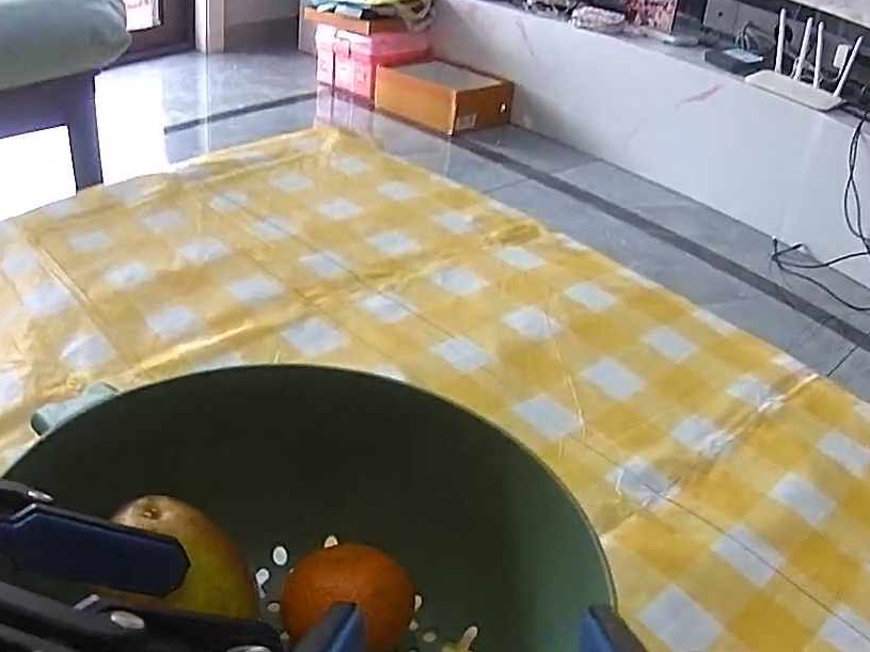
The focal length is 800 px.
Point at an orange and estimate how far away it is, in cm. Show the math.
Position in the image: (346, 572)
Edge pixels: (285, 583), (413, 611)
Size in the image = sqrt((413 - 285)^2 + (611 - 583)^2) = 131 px
Actual size ≈ 4.5 cm
Depth = focal length * actual size / size in the image = 800 * 4.5 / 131 = 27.5 cm
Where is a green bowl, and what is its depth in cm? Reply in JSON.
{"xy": [293, 457], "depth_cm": 29.3}
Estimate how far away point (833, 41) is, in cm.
148.6
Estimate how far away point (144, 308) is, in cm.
44.2
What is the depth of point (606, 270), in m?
0.535
